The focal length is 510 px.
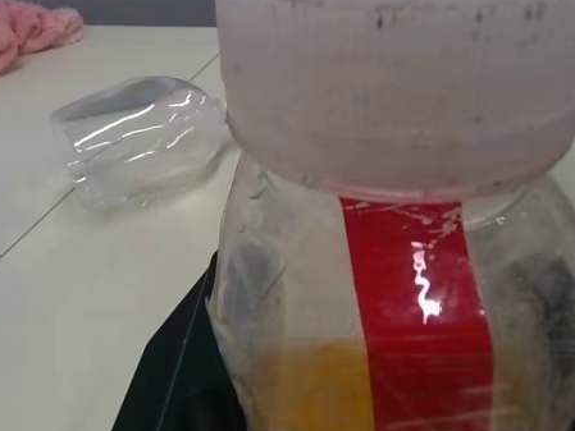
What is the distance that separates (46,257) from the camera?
0.28 meters

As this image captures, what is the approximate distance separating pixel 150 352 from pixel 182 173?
25.0cm

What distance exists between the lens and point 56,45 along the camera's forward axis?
0.59m

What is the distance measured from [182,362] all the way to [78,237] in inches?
9.89

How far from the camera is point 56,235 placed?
29.4 centimetres

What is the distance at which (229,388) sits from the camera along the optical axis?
0.204 feet

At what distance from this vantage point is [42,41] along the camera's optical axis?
573 mm

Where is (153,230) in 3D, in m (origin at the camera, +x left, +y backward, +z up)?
(0.074, -0.291, -0.009)

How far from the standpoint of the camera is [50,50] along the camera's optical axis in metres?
0.58

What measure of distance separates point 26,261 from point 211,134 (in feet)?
0.41

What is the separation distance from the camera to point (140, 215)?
0.994 feet

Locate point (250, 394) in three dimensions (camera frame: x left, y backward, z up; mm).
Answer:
(4, -62, -21)

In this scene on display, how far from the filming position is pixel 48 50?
0.58 metres

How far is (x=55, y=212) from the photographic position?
12.30 inches

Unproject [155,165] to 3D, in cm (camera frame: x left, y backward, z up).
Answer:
(7.5, -30.0, 2.9)

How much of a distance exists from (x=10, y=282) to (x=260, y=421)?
0.806 feet

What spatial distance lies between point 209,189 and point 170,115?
0.05 metres
